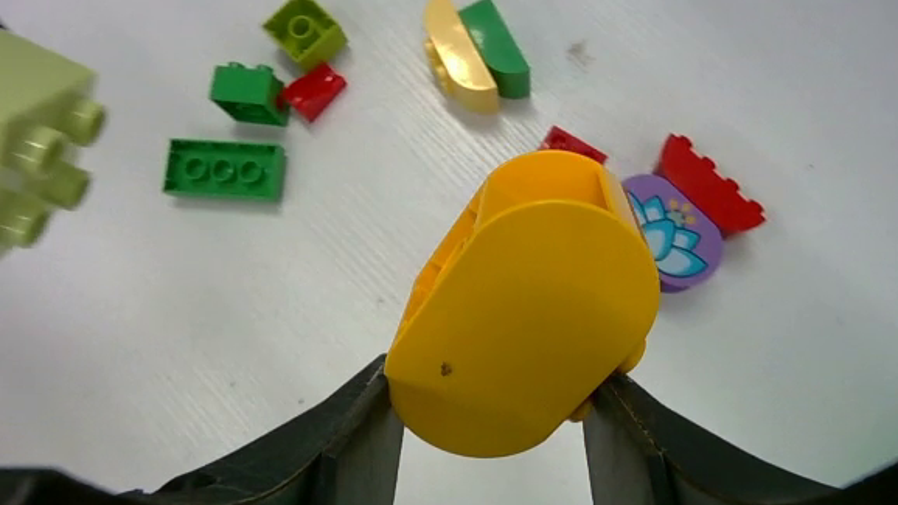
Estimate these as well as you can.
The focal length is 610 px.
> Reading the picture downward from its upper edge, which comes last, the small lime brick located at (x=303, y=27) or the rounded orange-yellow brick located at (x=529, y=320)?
The rounded orange-yellow brick
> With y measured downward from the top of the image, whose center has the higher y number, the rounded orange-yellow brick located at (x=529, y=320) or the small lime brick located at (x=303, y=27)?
The rounded orange-yellow brick
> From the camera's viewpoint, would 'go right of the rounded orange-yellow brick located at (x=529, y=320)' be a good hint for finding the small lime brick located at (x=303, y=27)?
No
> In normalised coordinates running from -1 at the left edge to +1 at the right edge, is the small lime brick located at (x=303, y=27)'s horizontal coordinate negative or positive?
Negative
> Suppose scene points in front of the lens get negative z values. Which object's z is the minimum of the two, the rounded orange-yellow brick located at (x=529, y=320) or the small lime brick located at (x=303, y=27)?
The small lime brick
